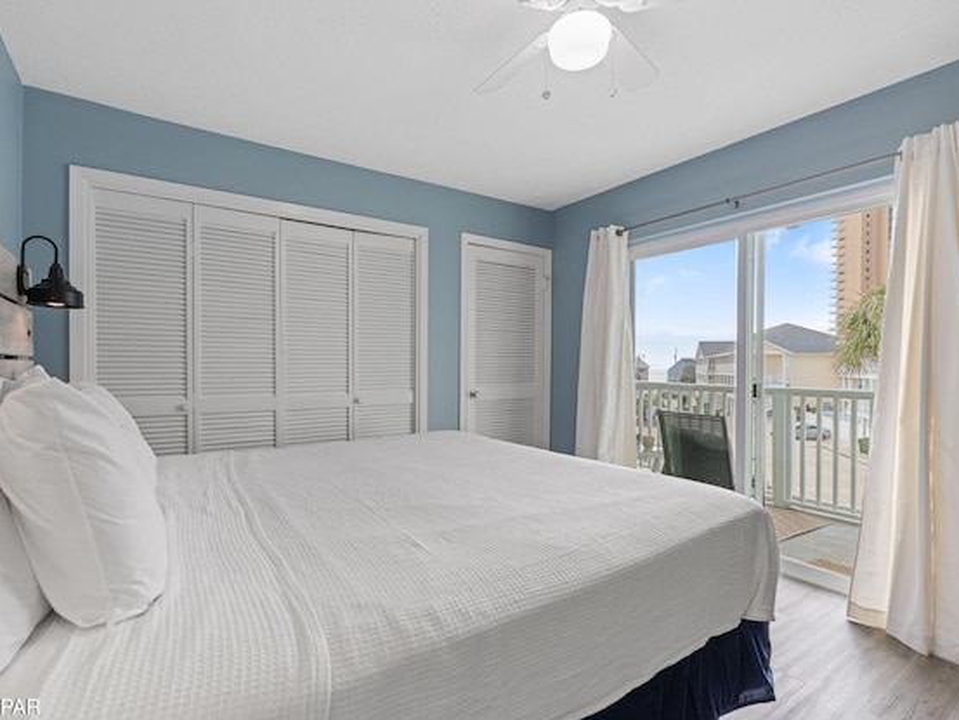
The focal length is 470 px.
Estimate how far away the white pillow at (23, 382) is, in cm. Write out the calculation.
Opposite edges: (0, 400), (53, 377)
True span: about 19.8 cm
Apparent span = sqrt((53 - 0)^2 + (400 - 377)^2) = 58 px
Distance = focal length * true span / apparent span = 470 * 19.8 / 58 = 160.4 cm
